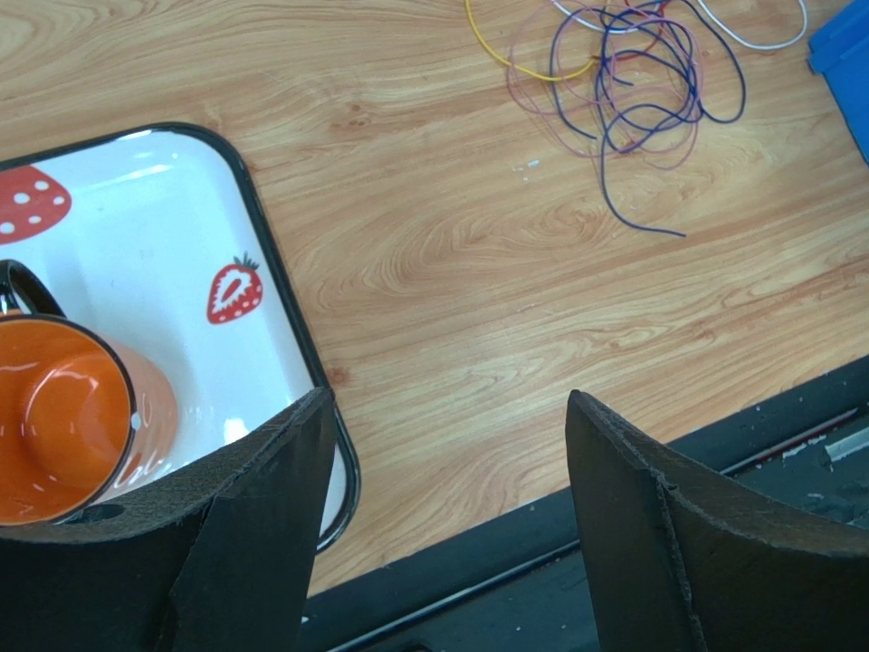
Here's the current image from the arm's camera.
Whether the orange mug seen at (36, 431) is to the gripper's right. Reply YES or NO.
NO

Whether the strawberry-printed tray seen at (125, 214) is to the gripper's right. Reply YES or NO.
NO

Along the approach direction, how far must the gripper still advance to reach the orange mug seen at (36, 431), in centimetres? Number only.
7.5

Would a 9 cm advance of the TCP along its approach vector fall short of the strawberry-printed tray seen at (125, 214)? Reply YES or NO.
YES

